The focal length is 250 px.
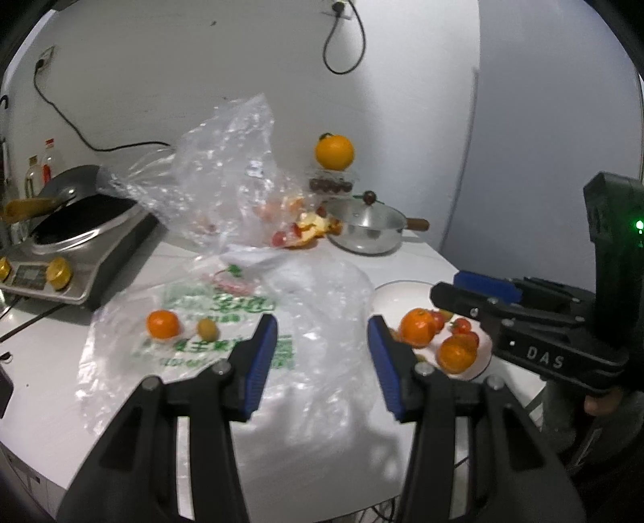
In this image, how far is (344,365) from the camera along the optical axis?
0.236m

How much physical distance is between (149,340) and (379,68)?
2.718 ft

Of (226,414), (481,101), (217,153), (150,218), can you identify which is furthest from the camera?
(481,101)

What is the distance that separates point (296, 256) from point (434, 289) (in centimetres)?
18.7

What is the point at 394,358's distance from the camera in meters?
0.084

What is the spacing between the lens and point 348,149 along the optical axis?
54.7cm

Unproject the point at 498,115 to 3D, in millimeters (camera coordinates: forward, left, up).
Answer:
(413, -446, 361)

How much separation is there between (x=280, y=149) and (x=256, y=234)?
34.5 cm

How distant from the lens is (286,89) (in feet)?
1.760

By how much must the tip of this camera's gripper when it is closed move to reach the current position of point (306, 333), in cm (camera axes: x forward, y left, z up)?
(15.0, 1.5, -5.1)

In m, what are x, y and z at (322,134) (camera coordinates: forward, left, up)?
(0.627, -0.007, 0.353)

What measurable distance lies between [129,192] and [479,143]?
0.811 metres

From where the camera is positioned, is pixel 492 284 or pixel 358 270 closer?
pixel 492 284

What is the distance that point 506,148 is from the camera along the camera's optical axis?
423 mm

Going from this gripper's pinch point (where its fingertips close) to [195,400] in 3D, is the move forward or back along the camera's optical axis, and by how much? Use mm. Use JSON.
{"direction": "back", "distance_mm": 71}

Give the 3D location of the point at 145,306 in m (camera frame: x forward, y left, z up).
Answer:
(0.248, 0.219, -0.058)

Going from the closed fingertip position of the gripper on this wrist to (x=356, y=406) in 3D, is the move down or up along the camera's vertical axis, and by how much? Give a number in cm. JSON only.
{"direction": "down", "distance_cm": 10.4}

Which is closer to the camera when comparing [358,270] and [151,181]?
[358,270]

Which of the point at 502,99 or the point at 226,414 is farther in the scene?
the point at 502,99

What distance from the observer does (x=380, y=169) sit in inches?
28.56

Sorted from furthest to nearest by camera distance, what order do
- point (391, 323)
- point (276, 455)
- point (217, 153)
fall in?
point (217, 153), point (391, 323), point (276, 455)

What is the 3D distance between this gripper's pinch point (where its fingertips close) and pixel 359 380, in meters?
0.133

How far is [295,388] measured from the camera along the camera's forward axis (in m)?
0.218

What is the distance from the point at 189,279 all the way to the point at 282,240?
0.178 metres

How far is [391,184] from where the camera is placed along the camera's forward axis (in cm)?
76.4

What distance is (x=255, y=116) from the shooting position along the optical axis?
35.4cm

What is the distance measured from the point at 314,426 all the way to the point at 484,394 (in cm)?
17.2
